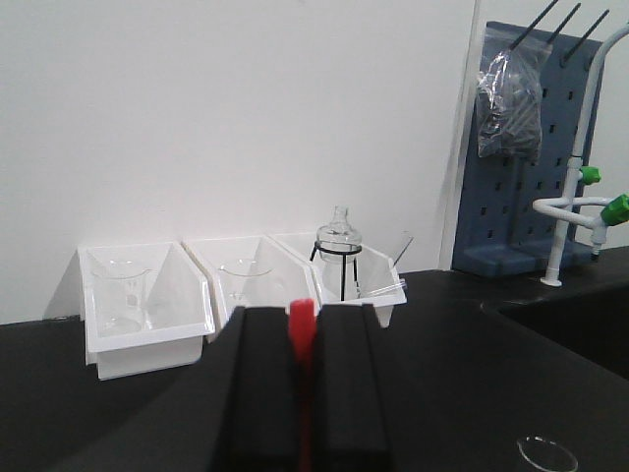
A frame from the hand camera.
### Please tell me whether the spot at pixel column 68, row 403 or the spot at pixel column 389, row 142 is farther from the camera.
The spot at pixel column 389, row 142.

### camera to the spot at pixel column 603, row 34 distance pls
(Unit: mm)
1173 millimetres.

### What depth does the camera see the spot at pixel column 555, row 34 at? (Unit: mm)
1058 millimetres.

